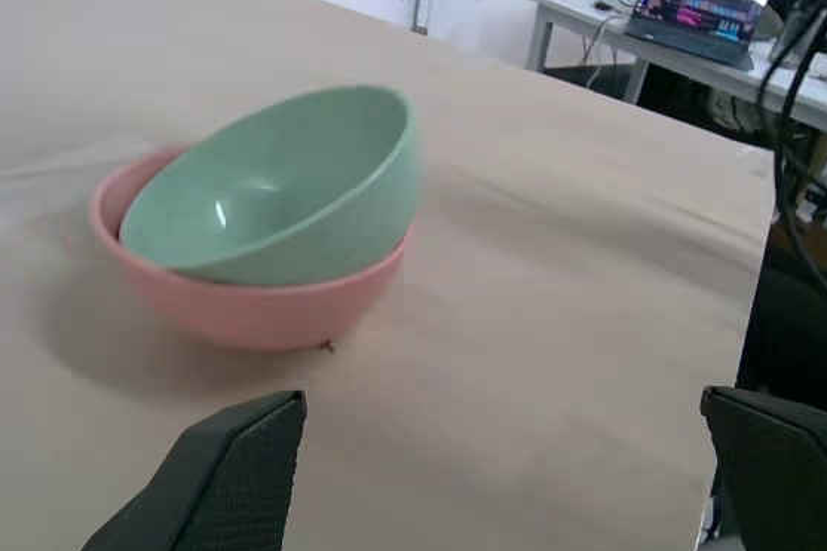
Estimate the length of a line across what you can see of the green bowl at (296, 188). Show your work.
Actual span ≈ 12.8 cm
Edges: (126, 213), (417, 172)
Span in the image = sqrt((417 - 126)^2 + (213 - 172)^2) = 294 px
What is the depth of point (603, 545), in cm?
22.1
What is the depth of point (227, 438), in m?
0.075
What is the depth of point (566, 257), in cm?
38.1
